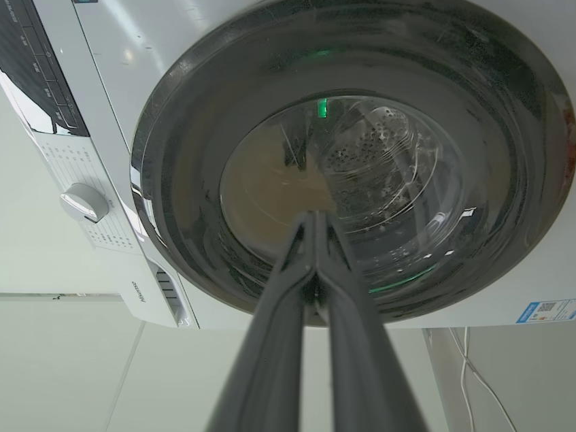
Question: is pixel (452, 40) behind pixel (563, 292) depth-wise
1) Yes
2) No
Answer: 2

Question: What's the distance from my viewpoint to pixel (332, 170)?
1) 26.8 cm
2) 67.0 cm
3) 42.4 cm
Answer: 3

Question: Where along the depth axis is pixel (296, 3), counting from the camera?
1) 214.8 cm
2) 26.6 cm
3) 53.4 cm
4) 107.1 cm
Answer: 2

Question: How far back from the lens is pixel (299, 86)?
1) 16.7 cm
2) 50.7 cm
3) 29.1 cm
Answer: 3

